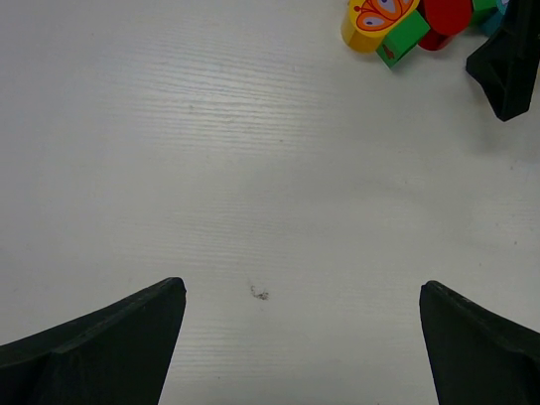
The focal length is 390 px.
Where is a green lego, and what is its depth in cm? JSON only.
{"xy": [413, 26], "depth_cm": 29.6}
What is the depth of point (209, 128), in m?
0.313
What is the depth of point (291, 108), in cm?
32.0
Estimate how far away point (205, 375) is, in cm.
32.5
